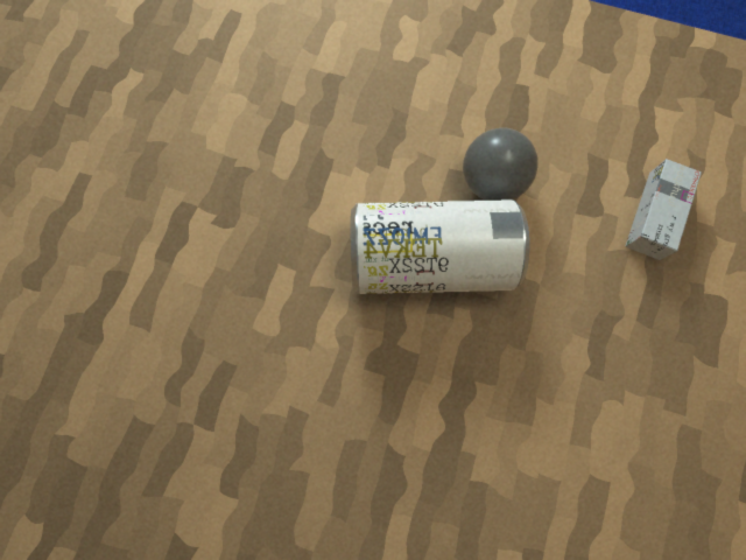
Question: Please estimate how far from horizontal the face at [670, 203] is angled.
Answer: 0°

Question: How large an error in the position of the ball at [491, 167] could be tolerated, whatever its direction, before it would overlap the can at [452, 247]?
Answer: 0.5 cm

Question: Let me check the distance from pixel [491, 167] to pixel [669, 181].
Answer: 14.6 cm

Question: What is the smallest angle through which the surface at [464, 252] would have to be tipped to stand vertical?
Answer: 66°

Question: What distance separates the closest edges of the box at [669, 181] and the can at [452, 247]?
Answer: 9.6 cm

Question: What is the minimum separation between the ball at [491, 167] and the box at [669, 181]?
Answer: 9.0 cm

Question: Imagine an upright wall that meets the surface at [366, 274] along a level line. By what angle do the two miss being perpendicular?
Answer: 51°

